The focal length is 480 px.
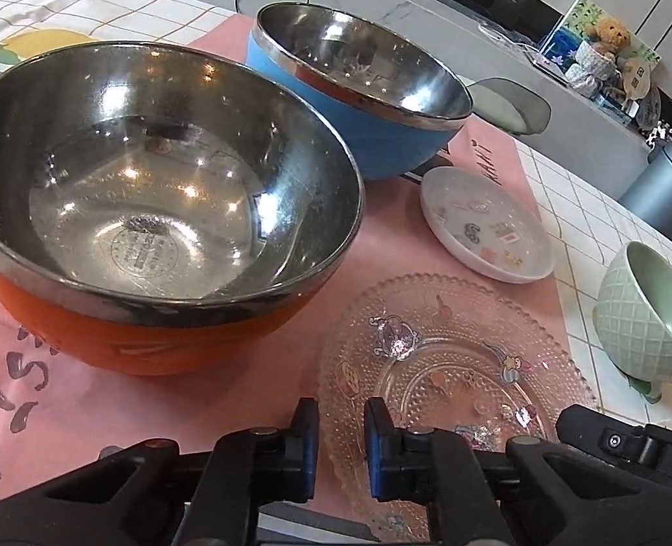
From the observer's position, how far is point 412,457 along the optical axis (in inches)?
3.99

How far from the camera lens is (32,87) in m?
0.129

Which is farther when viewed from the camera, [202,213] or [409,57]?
[409,57]

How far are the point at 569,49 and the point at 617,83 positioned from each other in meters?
0.201

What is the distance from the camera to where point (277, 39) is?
23.9 cm

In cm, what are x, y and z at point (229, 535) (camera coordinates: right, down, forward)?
(-1.6, 3.8, 6.2)

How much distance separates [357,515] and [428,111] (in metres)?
0.214

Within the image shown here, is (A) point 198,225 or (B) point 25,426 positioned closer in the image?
(B) point 25,426

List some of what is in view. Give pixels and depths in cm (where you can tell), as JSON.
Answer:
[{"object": "green bowl", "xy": [656, 309]}, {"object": "clear glass plate", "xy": [449, 368]}, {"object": "small white dish", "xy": [486, 232], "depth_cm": 29.1}, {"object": "orange steel-lined bowl", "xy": [150, 225], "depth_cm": 15.4}, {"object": "blue steel-lined bowl", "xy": [358, 78]}]

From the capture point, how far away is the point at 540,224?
326 millimetres

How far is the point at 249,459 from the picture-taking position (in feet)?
0.289

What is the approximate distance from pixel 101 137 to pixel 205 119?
39mm

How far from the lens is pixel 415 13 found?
3.989 feet

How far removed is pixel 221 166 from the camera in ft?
0.553

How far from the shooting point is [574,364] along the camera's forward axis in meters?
0.244

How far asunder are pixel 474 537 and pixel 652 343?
22.3 cm

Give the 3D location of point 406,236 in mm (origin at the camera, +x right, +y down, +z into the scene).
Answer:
(38, -20, 259)

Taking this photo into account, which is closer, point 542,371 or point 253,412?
point 253,412
